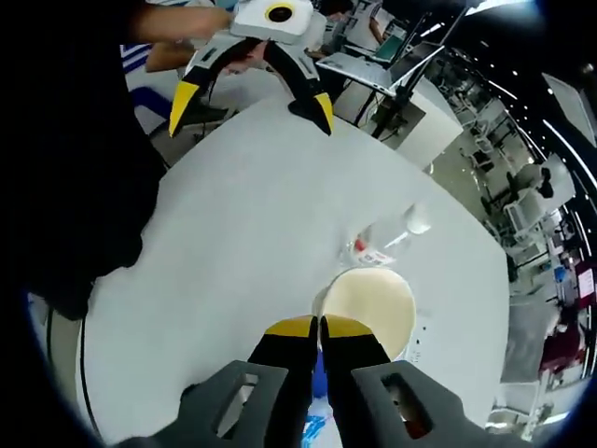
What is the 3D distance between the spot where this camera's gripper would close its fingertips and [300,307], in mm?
180

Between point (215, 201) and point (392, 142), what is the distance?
7.084 ft

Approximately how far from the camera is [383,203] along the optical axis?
44.5cm

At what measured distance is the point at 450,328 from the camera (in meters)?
0.357

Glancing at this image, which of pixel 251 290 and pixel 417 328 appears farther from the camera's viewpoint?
pixel 417 328

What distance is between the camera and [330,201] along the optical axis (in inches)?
15.66

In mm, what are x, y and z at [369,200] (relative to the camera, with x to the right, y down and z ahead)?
(123, -59, 435)

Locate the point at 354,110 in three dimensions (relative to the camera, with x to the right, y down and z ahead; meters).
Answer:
(0.379, -1.116, 1.647)

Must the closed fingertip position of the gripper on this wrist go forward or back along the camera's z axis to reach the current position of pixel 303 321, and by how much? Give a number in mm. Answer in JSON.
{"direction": "back", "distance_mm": 29}

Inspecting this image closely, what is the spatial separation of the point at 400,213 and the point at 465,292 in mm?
313

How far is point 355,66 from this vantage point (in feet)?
1.784

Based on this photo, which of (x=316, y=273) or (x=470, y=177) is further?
(x=470, y=177)

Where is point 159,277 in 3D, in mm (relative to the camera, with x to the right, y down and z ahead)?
(-247, 81, 230)

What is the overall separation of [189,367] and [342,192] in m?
0.436

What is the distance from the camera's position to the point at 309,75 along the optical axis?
0.180m

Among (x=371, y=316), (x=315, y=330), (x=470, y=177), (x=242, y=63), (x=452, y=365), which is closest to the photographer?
(x=315, y=330)

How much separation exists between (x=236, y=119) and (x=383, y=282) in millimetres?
497

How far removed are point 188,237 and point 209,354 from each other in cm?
18.7

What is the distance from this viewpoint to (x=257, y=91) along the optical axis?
0.781 metres

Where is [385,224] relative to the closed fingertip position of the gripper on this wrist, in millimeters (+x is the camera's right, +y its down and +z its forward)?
(78, -58, 113)

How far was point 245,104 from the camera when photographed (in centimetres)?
80.5

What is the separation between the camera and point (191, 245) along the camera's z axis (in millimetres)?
272

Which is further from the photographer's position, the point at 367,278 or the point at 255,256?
the point at 255,256

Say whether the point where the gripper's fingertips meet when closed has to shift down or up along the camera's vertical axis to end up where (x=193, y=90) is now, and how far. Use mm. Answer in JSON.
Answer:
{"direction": "up", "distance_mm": 174}

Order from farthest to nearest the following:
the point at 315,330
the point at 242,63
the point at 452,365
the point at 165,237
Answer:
the point at 452,365
the point at 165,237
the point at 242,63
the point at 315,330

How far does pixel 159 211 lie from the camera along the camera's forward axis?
27.1 cm

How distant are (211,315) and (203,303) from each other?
0.021 metres
